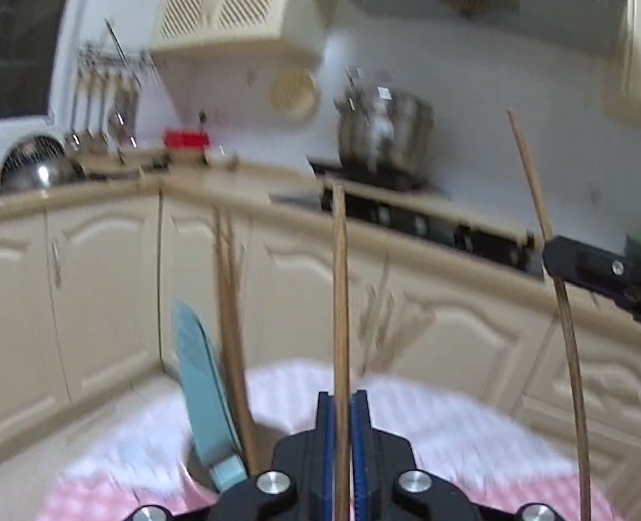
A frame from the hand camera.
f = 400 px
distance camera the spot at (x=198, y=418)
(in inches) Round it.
9 inches.
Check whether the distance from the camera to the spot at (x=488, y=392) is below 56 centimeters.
No.
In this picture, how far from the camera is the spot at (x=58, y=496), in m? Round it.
0.24 meters.
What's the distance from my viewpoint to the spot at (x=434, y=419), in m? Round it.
0.43 meters.
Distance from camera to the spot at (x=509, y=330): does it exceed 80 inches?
No.
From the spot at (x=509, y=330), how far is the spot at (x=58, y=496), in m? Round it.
0.85 meters.
